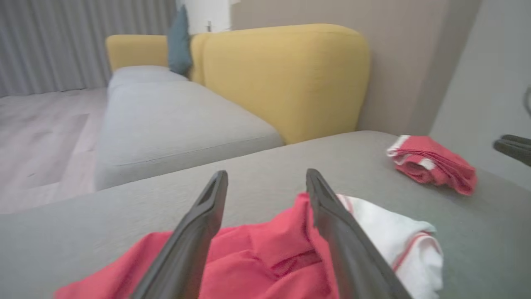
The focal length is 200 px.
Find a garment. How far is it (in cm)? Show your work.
Location: (425, 160)
Opposite edges: (395, 142), (473, 190)
Apparent size = sqrt((473 - 395)^2 + (190 - 142)^2) = 92 px
True size: about 16.5 cm
Distance = focal length * true size / apparent size = 200 * 16.5 / 92 = 35.9 cm
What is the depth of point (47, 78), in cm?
248.8
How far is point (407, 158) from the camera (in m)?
0.380
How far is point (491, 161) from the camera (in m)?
0.690
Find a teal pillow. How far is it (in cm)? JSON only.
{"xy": [179, 56], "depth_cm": 160.2}
